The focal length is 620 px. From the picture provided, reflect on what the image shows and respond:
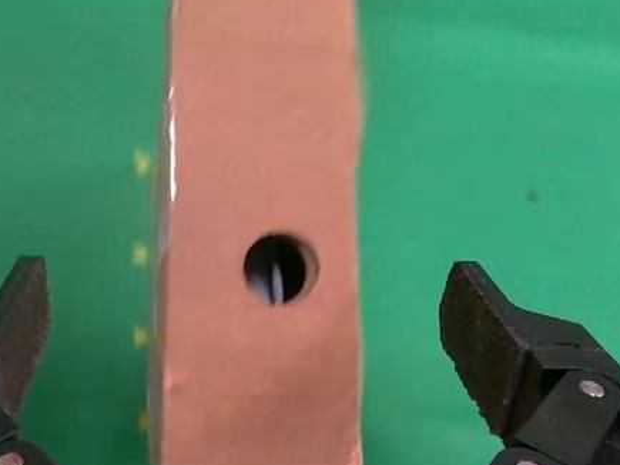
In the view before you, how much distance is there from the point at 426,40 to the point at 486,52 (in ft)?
0.130

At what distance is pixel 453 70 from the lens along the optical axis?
0.421 m

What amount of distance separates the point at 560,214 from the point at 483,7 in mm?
144

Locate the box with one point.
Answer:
[260, 150]

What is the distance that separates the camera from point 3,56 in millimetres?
353

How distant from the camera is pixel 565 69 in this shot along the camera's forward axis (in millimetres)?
435

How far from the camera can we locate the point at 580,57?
0.438 m

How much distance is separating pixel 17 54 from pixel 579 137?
0.356 meters

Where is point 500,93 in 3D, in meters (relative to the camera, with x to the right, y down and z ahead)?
(0.120, -0.089, 0.424)

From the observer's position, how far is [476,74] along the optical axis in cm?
42.3

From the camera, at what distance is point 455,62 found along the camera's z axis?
0.422m

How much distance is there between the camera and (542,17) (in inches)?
17.26

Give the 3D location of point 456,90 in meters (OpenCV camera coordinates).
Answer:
(0.091, -0.091, 0.419)

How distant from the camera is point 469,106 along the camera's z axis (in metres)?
0.419

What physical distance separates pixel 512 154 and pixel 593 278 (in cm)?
9.1
